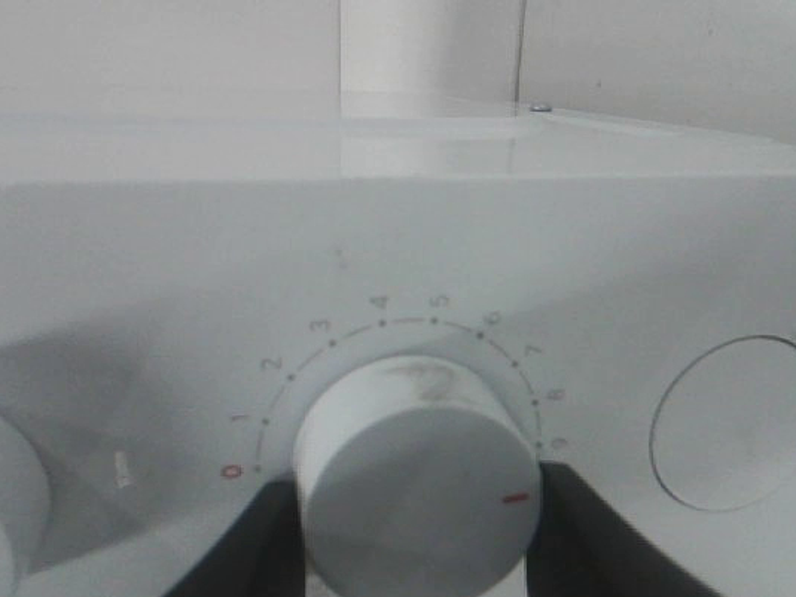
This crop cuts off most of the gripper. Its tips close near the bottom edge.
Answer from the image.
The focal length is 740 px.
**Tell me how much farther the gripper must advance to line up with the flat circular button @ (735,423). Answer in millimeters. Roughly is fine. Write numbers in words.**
Twenty-three millimetres

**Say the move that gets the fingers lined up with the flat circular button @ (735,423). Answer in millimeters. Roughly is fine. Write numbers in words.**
Right: fifty-six millimetres and up: fifteen millimetres

